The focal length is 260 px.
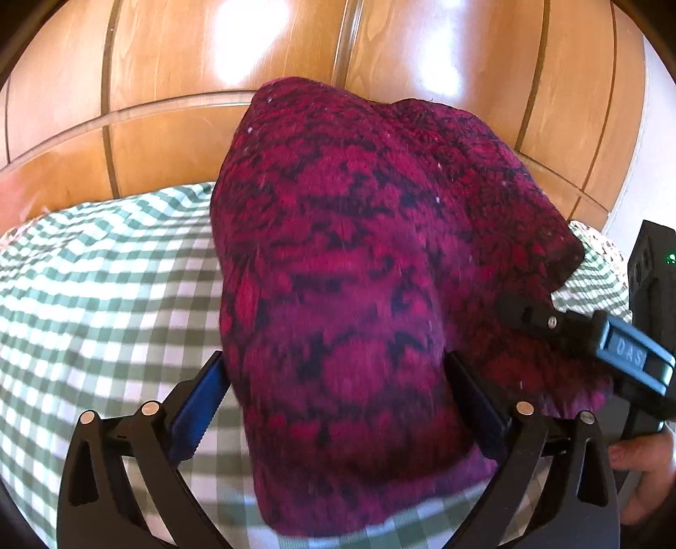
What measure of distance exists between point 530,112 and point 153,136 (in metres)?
0.685

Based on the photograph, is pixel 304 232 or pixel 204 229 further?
pixel 204 229

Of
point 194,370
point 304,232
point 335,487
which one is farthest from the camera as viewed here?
point 194,370

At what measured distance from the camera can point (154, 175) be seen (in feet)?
1.054

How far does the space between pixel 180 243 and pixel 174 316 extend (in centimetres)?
9.4

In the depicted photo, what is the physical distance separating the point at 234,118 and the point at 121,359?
339 millimetres

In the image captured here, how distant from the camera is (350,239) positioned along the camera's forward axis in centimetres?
8.4

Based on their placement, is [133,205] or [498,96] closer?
[133,205]

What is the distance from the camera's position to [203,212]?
0.901 ft

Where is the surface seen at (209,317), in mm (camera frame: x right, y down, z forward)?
(-92, 26, 168)

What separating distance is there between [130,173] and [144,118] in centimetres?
9.7

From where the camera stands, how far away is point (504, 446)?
2.13 inches

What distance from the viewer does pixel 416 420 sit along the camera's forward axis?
0.228 ft

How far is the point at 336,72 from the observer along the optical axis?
0.931 feet

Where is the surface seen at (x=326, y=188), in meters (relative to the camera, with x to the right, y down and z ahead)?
(-0.005, -0.035, 0.094)

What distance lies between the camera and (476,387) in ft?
0.252

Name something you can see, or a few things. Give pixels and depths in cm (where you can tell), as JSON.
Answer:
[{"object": "crimson garment", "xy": [359, 254], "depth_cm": 8.3}, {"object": "green-checked bed cover", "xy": [106, 275]}]

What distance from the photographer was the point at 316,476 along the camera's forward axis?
6.0 cm
